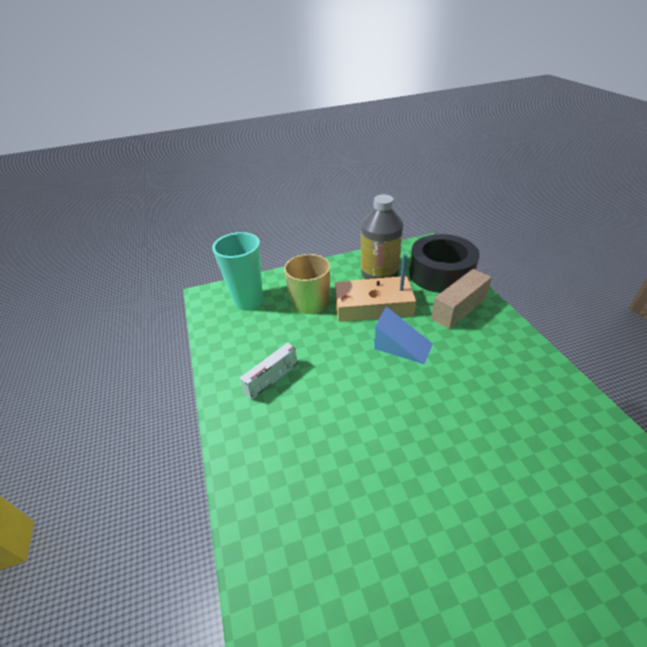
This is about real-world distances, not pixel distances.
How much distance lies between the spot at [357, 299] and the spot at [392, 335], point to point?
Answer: About 94 millimetres.
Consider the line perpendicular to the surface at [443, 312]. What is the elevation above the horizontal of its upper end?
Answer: About 0 degrees.
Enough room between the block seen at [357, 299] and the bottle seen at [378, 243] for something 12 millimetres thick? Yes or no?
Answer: Yes.
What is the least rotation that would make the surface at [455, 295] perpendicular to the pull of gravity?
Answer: About 1 degree.
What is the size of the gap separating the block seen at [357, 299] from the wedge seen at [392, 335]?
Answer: About 26 millimetres.
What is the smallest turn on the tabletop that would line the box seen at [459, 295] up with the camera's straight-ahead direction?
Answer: About 50 degrees.
